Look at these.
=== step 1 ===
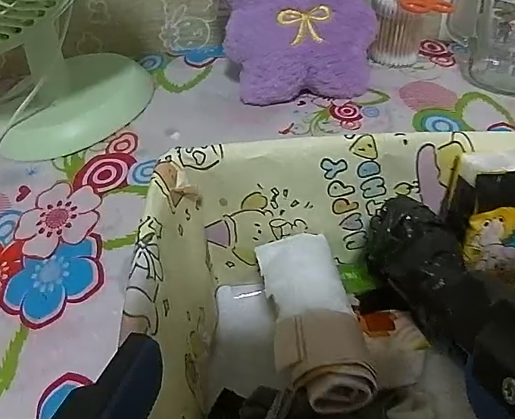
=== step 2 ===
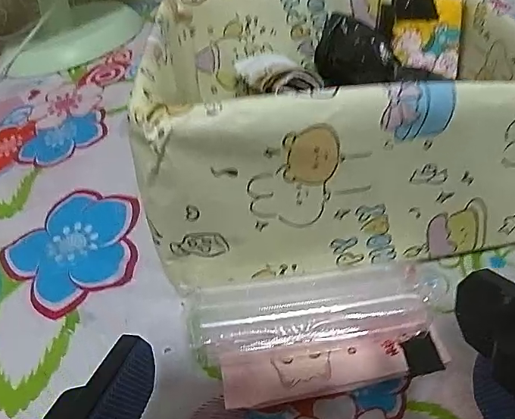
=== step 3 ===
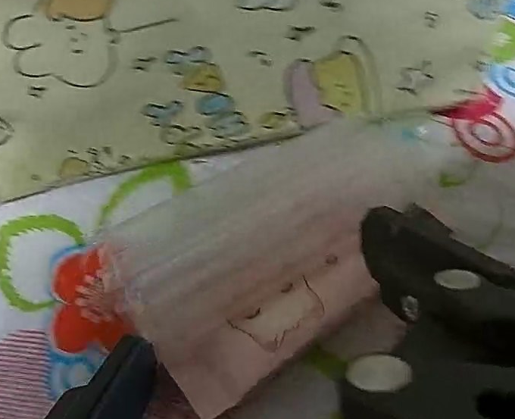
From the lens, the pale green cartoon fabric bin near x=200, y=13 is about 4 inches away.
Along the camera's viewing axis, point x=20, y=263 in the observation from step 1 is 11 inches out.
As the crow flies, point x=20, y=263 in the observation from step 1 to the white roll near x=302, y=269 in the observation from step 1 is 8 inches.
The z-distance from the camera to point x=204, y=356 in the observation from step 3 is 4 inches.
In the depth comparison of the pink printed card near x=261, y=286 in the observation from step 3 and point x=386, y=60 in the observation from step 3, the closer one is the pink printed card near x=261, y=286 in the observation from step 3.
